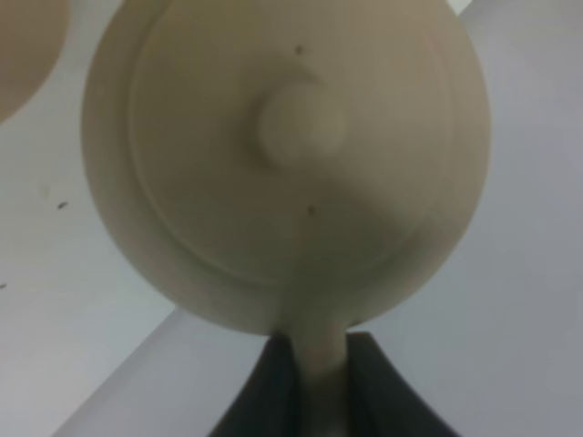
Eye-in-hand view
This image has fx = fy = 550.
(1) How much further from the camera does point column 50, row 363 appear to be than point column 18, row 282?
a) 0.033 m
b) 0.125 m
c) 0.064 m
Solution: b
(2) What's the distance from my viewpoint to point column 168, row 375?
a) 0.575 m
b) 0.873 m
c) 0.379 m
Solution: a
(3) For the log: distance between point column 18, row 282 and point column 16, row 348?
a) 0.090 m
b) 0.396 m
c) 0.188 m
Solution: a
(4) how far between point column 15, row 215 and point column 387, row 393
a) 0.509 m
b) 0.238 m
Solution: b
(5) dist point column 59, row 263 to point column 168, row 375?
a) 0.048 m
b) 0.278 m
c) 0.155 m
d) 0.087 m
Solution: b
